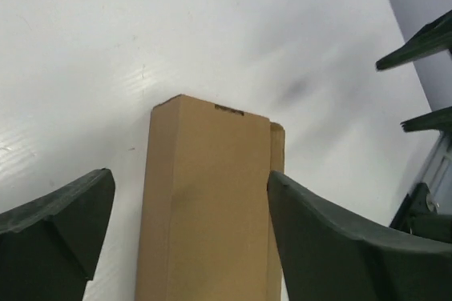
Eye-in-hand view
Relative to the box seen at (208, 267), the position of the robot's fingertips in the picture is higher.
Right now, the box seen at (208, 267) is 108 mm from the gripper tips.
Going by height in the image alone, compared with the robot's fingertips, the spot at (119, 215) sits lower.
